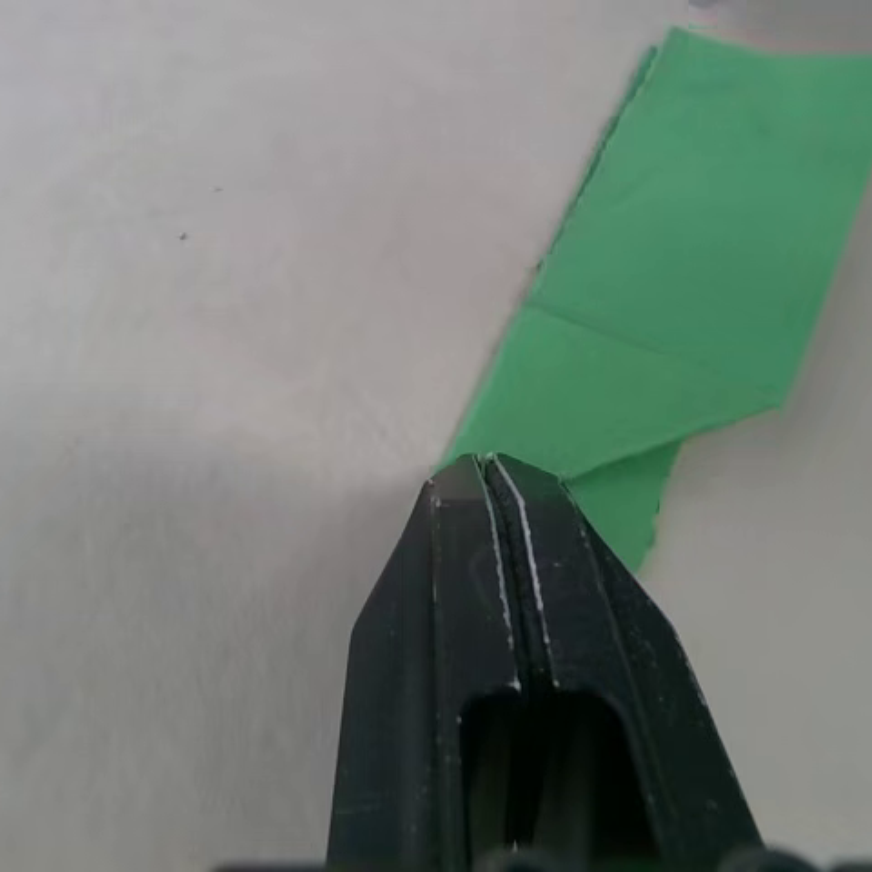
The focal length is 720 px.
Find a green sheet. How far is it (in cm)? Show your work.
Location: (663, 326)
Opposite edges: (567, 214), (810, 334)
Span in the image = √((810 − 567)² + (334 − 214)²) = 271 px
Actual span ≈ 4.6 cm
Depth = focal length × actual span / span in the image = 720 × 4.6 / 271 = 12.2 cm
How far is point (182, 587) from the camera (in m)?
0.098
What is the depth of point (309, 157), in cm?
13.4
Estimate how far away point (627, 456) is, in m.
0.108
